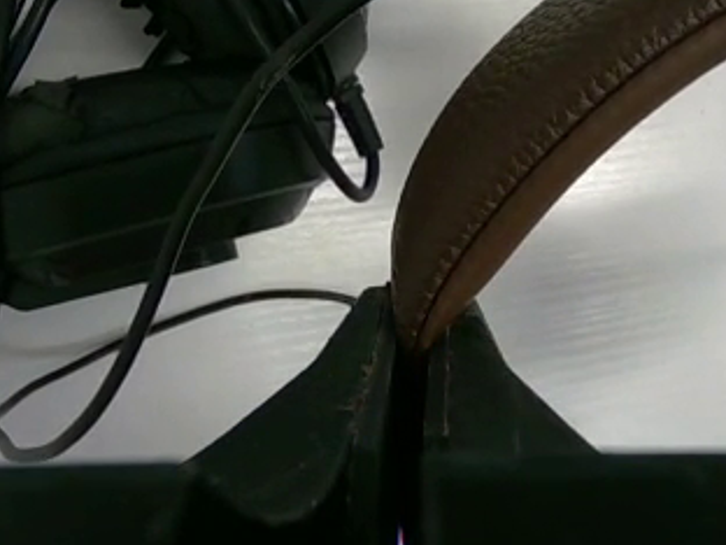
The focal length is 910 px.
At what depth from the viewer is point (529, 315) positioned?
0.974 feet

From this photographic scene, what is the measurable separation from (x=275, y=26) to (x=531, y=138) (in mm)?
105

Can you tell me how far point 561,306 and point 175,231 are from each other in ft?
0.498

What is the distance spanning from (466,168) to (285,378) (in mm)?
177

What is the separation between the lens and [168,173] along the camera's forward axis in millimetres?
188

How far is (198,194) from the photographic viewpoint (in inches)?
7.36

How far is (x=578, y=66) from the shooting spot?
0.102 meters

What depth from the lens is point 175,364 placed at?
0.268 metres

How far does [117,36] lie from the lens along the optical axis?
9.97 inches

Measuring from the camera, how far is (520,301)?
29.6 centimetres

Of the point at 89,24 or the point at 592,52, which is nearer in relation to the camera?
the point at 592,52

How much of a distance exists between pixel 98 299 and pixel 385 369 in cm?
16.9

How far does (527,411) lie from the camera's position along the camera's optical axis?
9.3cm

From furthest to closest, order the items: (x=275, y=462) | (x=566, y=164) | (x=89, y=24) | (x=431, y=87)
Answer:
(x=431, y=87) > (x=89, y=24) > (x=566, y=164) > (x=275, y=462)

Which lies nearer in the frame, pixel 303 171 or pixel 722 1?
pixel 722 1

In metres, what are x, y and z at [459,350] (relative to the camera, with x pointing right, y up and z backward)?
(0.012, -0.009, -0.113)

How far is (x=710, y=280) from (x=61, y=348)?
21.3cm

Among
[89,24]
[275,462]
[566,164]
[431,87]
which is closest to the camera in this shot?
[275,462]

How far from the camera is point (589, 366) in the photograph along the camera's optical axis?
0.306 meters

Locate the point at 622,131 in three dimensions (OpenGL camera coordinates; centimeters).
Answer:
(3.0, 1.6, -10.2)

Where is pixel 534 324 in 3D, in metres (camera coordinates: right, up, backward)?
(0.056, -0.017, -0.298)

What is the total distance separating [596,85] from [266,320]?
0.185 metres
